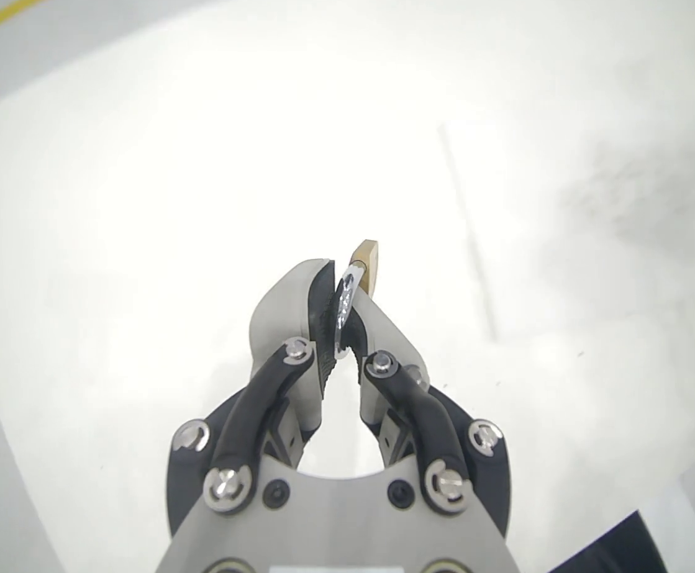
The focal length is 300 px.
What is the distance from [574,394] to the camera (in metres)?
0.245

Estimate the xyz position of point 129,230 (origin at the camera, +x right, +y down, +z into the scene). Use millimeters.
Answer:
(-188, -49, 248)

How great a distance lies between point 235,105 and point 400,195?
0.171 meters

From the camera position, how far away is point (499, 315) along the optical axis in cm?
24.9

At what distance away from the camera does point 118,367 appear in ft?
0.770

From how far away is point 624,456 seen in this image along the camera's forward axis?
24.2 centimetres

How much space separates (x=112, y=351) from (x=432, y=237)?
11.20 inches

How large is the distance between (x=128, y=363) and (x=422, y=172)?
0.296 metres

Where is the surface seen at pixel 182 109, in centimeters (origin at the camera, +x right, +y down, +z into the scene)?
(-15.0, -16.2, 26.3)

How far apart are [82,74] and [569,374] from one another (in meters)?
0.528

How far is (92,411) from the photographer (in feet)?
0.754

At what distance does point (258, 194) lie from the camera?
255 mm

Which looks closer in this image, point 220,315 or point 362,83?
point 220,315

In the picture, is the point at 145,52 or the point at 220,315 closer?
the point at 220,315

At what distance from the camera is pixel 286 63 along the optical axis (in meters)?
0.271

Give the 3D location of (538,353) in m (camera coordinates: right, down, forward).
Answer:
(0.162, 0.057, 0.247)

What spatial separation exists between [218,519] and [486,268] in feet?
0.825

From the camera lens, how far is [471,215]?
258mm

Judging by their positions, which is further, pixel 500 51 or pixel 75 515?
pixel 500 51

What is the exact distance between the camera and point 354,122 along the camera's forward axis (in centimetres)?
26.6

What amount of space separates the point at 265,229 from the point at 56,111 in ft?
0.782
